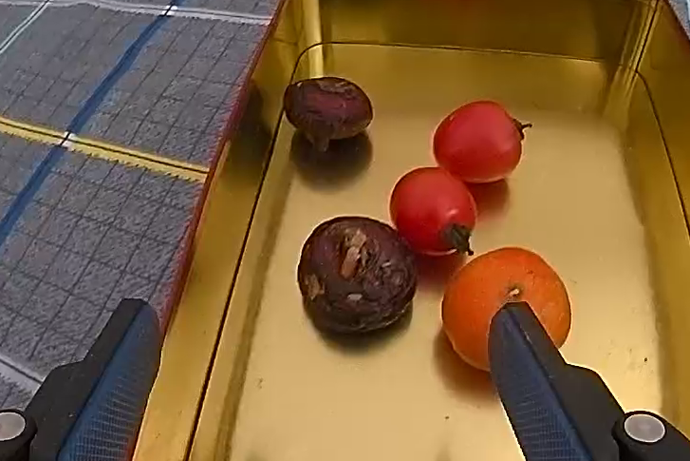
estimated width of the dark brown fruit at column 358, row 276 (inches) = 1.4
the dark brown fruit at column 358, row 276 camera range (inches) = 6.9
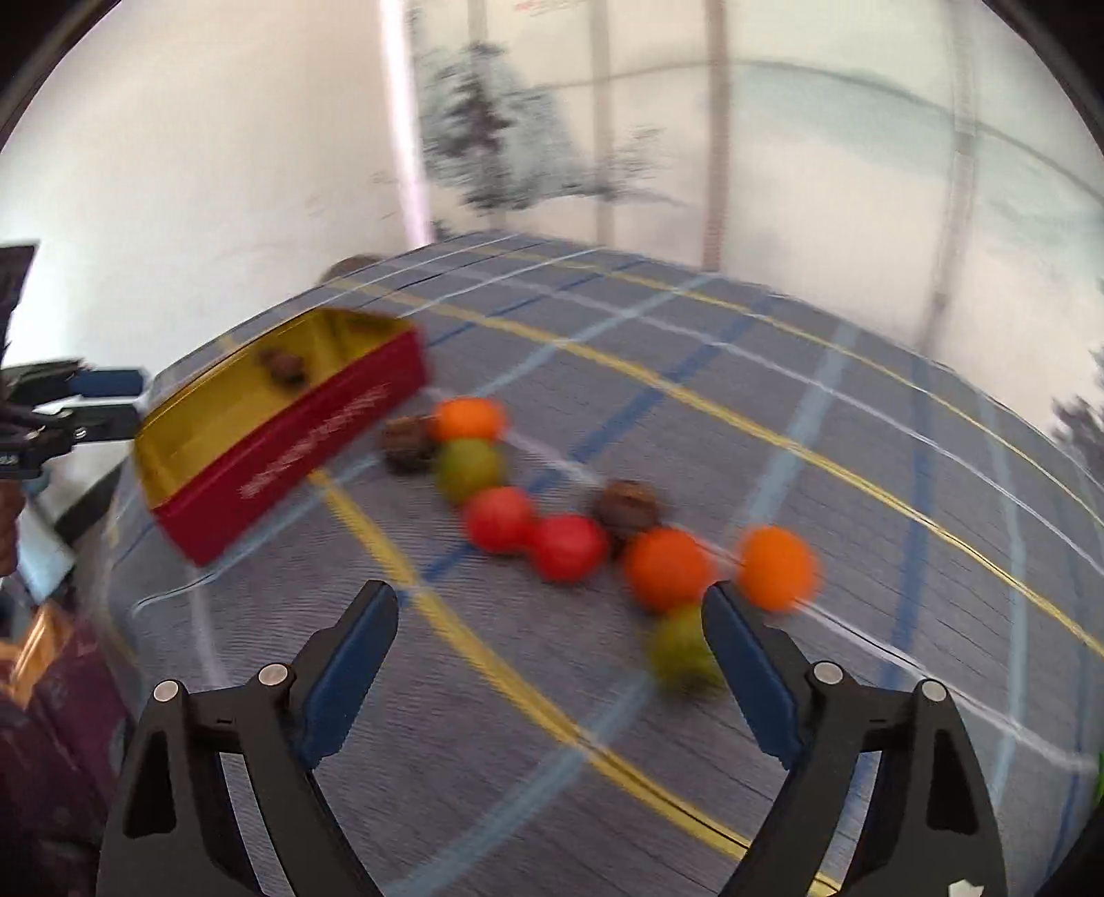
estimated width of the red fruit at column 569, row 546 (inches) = 1.3
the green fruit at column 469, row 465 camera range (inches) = 8.0
